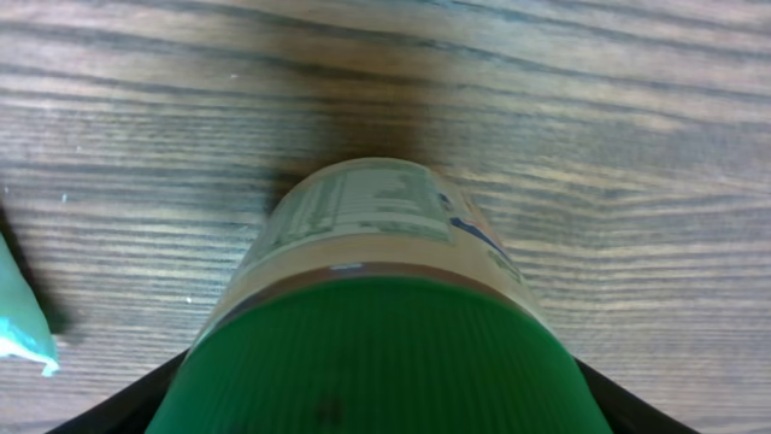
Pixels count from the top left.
What lateral and vertical jog brings the TCP onto the line toward the green ribbed lid? A rough figure will do.
1 mm left, then 34 mm up
Looking at the image, how far left or right of the fingertips is the green packet? A rough figure will do.
104 mm left
How far forward along the approach axis does the green packet sit relative to the gripper's fingertips? A rough figure will do.
About 16 mm
For this image, determine the depth of the green ribbed lid. A rough figure will do.
About 50 mm
